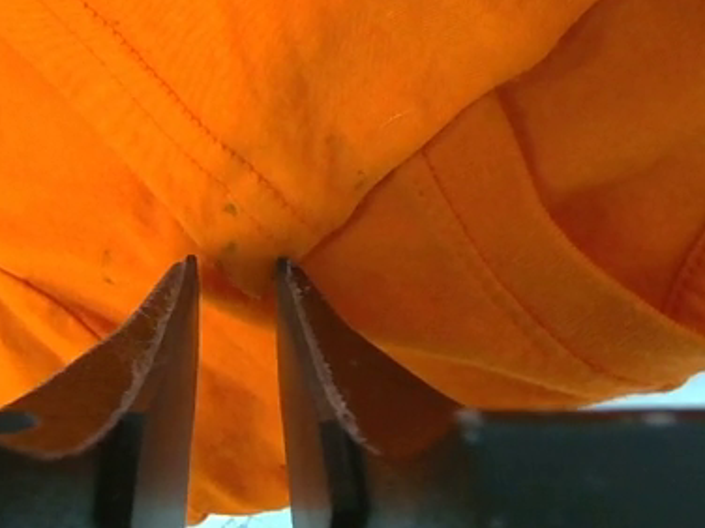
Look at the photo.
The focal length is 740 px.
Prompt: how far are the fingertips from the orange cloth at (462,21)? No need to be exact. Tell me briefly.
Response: Approximately 7 cm.

